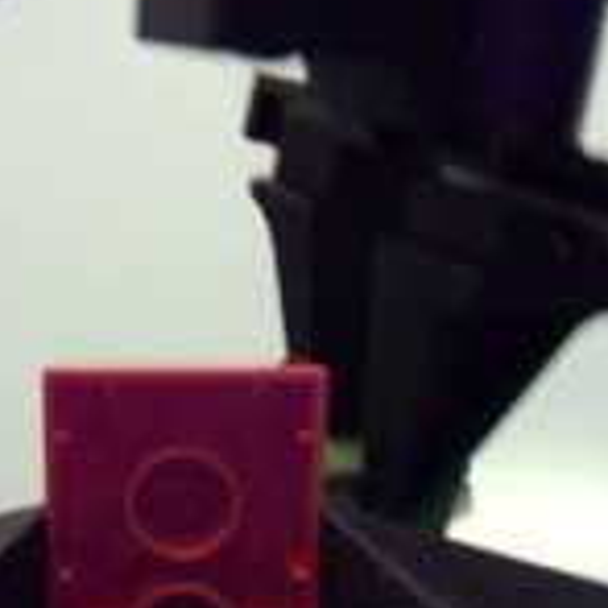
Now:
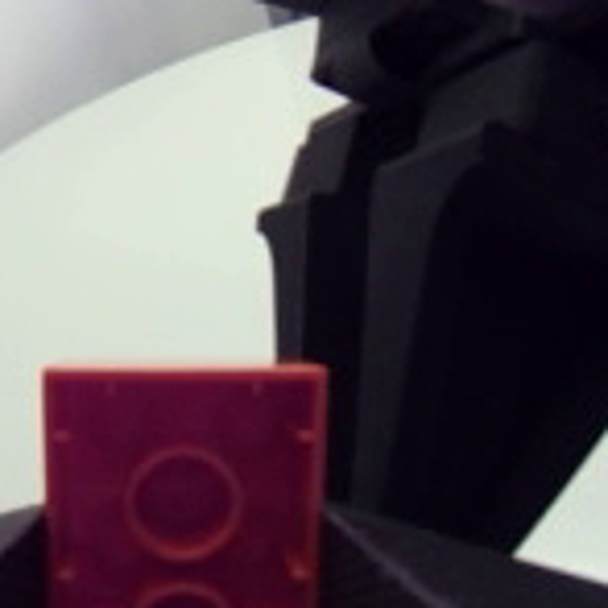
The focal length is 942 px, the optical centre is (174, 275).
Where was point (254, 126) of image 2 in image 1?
hidden
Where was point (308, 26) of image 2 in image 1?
out of view
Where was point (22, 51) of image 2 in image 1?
out of view
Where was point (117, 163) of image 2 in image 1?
[30, 53]
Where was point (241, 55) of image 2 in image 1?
out of view
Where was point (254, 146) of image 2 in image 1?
hidden
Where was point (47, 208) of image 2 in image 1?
out of view
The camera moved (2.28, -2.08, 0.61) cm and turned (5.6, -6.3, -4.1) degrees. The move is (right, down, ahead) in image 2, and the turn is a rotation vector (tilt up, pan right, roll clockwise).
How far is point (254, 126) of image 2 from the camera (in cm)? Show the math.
Match in image 1: hidden, so can't triangulate
Estimated depth: about 76.2 cm
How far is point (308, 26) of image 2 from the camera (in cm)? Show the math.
Match in image 1: out of view, so can't triangulate
Estimated depth: about 91.6 cm
